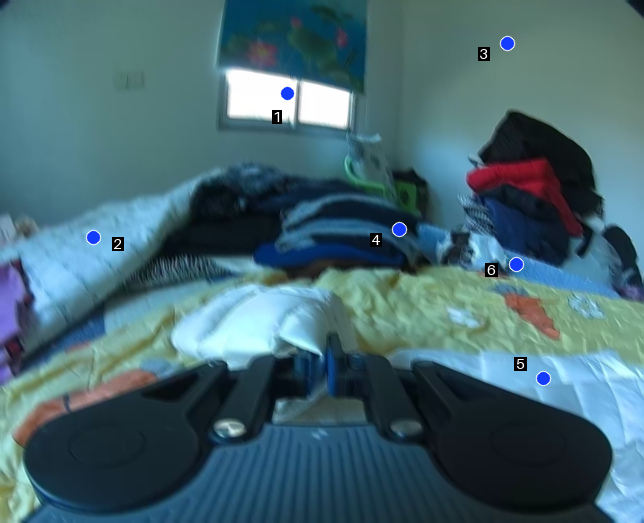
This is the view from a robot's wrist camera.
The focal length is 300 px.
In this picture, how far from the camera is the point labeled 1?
180 centimeters
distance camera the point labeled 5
22 centimeters
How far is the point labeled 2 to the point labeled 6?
105 centimeters
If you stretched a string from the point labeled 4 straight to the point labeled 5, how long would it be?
37 centimeters
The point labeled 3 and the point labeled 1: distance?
174 centimeters
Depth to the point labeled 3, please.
146 centimeters
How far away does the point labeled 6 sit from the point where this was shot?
67 centimeters
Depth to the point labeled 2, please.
57 centimeters
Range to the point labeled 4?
53 centimeters
